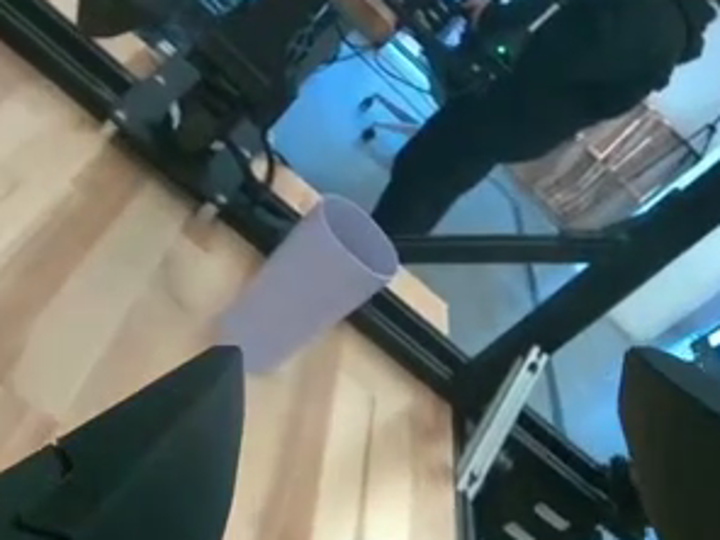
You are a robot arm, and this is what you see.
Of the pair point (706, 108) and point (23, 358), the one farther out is point (706, 108).
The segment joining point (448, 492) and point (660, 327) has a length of 425 cm.
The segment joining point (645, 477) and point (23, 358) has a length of 42 cm.
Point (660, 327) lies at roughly 459 cm from the camera.
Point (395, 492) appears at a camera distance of 63 cm.
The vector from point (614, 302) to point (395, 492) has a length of 26 cm.
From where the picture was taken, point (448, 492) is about 69 cm away.
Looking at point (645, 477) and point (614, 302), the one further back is point (614, 302).
